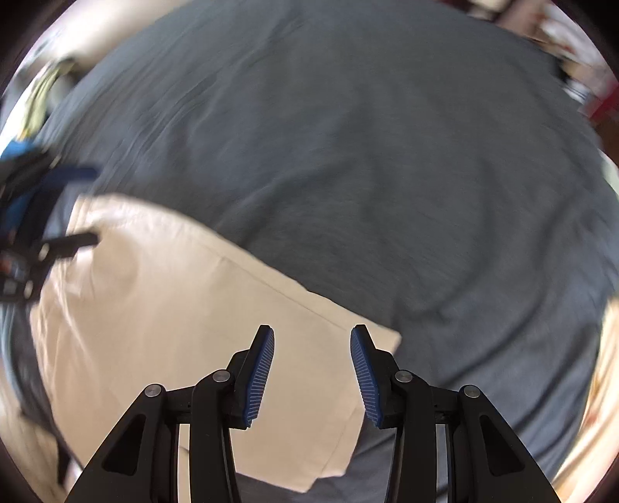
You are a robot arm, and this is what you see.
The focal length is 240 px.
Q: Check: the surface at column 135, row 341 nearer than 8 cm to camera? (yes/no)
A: No
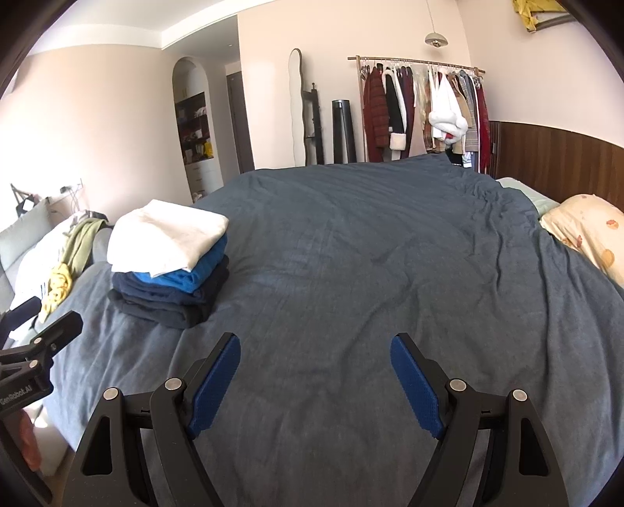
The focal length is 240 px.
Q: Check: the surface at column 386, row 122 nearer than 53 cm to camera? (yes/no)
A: No
